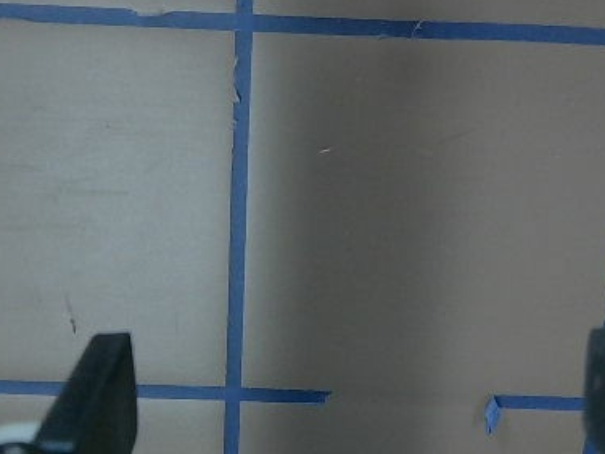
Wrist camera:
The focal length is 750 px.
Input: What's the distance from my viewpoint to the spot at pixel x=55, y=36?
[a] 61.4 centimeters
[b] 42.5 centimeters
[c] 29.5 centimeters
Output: [b]
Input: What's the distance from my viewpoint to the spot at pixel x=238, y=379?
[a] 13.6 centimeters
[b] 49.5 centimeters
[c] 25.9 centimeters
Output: [b]
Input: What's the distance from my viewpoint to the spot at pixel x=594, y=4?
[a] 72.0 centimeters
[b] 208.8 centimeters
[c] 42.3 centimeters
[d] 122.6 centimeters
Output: [c]
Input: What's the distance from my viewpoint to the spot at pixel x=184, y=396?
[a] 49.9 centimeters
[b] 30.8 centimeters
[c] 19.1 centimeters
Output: [a]
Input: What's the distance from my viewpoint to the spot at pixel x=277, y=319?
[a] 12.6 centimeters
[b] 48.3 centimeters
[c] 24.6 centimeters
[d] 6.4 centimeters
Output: [b]
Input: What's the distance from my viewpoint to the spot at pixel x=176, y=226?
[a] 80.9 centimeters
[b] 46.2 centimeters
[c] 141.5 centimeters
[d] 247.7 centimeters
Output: [b]
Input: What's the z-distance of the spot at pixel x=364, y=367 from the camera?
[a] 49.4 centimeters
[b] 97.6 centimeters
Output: [a]
